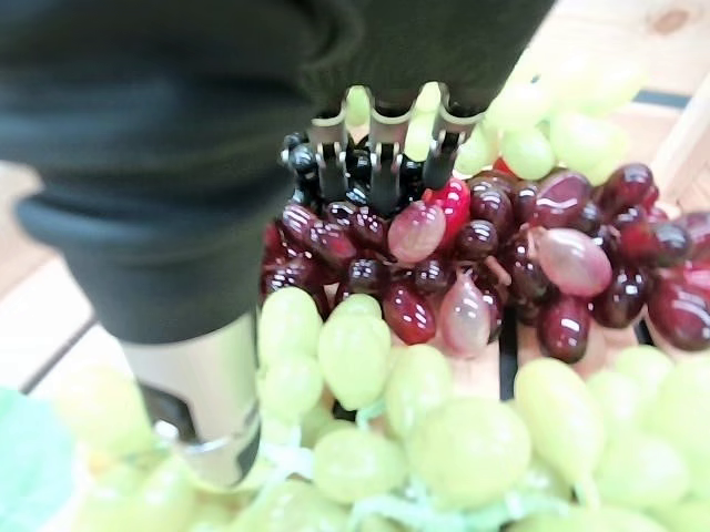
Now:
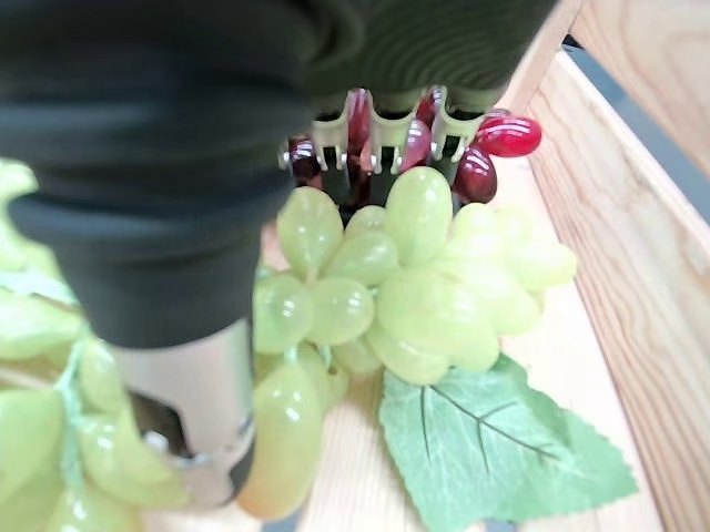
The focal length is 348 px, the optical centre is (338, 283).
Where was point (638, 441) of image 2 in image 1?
out of view
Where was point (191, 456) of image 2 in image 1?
on the gripper
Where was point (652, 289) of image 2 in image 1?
out of view
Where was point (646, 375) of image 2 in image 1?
out of view
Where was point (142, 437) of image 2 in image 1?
on the gripper
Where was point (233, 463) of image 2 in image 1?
on the gripper
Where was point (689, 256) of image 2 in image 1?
out of view
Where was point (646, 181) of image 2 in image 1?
out of view
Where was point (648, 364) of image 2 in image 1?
out of view
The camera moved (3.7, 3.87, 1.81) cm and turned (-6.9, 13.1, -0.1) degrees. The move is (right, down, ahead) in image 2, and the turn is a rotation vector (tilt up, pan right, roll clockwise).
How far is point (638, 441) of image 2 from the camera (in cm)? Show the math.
In image 1: out of view, so can't triangulate
Depth by eye ~ 16.4 cm
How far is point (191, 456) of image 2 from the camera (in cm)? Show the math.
In image 1: it moves with the camera, so can't triangulate
Depth by eye ~ 7.2 cm
